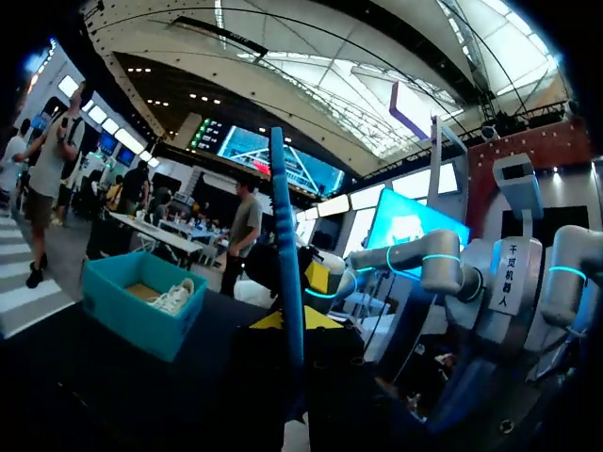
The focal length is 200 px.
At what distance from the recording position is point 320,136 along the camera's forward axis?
5575 mm

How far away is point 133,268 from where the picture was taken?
1.762 ft

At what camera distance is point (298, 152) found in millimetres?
6566

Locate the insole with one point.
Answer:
(285, 264)

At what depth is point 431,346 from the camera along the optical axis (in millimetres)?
1471

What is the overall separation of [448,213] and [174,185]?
8088 mm

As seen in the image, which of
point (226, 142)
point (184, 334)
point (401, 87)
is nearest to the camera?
point (184, 334)

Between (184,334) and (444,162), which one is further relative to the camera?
(444,162)

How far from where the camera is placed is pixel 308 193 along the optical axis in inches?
269.62

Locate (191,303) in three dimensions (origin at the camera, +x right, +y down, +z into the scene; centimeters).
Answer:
(-29.1, 19.7, 45.7)

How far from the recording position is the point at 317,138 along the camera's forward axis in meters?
5.638

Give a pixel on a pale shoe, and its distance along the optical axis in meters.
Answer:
(173, 298), 0.478 meters

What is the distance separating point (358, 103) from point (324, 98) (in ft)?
3.053

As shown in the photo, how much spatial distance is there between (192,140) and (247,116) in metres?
2.374

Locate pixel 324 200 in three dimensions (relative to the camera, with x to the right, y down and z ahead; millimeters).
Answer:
(868, -1060, 6789)

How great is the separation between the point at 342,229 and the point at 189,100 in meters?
7.026

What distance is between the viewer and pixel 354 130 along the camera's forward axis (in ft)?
16.832

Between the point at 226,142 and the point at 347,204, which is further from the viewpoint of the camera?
the point at 226,142

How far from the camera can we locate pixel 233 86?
14.190 ft
